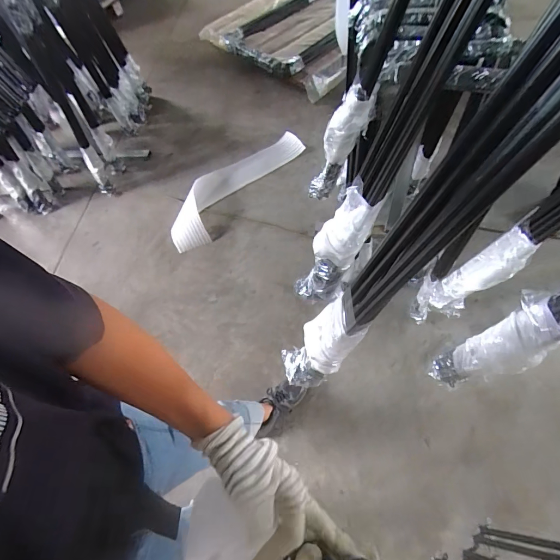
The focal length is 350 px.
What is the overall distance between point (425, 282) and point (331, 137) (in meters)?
0.70

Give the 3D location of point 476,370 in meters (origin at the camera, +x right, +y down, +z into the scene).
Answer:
(0.329, 0.151, 0.580)

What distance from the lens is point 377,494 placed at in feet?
3.45

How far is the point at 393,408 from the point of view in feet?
3.84

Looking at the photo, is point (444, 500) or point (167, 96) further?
point (167, 96)

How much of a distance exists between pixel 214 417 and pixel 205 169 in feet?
5.50

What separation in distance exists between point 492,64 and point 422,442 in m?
1.15

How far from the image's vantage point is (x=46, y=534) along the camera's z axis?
232 mm

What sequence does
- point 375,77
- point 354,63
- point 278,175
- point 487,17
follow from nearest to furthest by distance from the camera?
point 487,17, point 375,77, point 354,63, point 278,175

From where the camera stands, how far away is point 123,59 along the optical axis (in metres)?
1.80

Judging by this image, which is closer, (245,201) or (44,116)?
(245,201)

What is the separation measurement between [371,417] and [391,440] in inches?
3.84

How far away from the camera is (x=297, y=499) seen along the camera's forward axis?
29.9 centimetres

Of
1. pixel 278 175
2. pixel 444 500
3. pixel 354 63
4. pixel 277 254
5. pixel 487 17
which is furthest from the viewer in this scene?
pixel 278 175

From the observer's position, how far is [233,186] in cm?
163.6

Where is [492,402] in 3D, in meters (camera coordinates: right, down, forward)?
(0.693, 0.400, 1.133)

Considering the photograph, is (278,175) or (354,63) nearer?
(354,63)

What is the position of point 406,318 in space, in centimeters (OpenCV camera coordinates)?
(48.1, 14.7, 132.4)

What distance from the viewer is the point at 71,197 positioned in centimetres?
176.5

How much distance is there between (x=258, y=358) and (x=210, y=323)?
9.49 inches

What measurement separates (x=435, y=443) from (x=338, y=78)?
177.4cm

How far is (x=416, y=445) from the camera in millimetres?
1160

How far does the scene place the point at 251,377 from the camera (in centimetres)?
128.4
